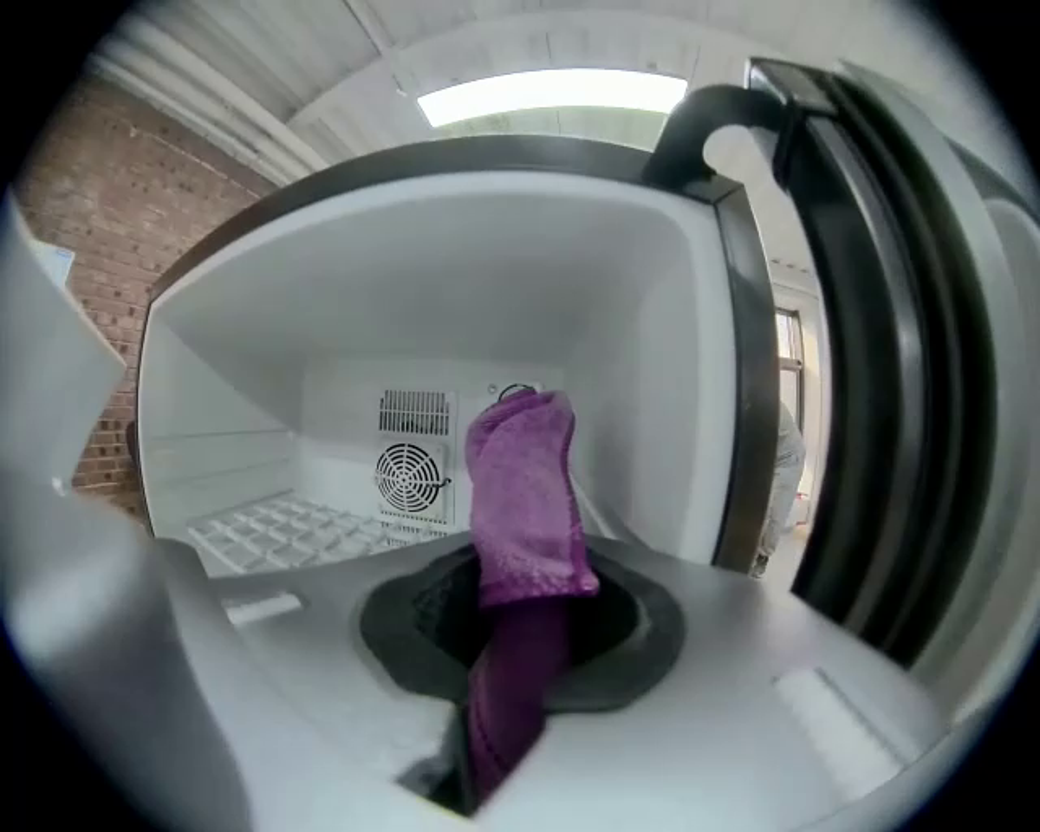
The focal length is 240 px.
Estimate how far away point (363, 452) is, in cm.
27.6
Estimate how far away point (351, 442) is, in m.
0.275
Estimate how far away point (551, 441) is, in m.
0.094
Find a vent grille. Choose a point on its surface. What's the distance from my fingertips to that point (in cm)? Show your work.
Where the fingertips would meet: pixel (508, 528), depth ≈ 10.7 cm
Vent grille: pixel (407, 411), depth ≈ 27.8 cm
Ahead = object depth − fingertip depth = 27.8 − 10.7 = 17.1 cm
Right of the fingertips ≈ -13.2 cm
Down from the fingertips ≈ -5.5 cm
Distance = √(ahead² + right² + down²) = √(17.1² + (-13.2)² + (-5.5)²) = 22.3 cm
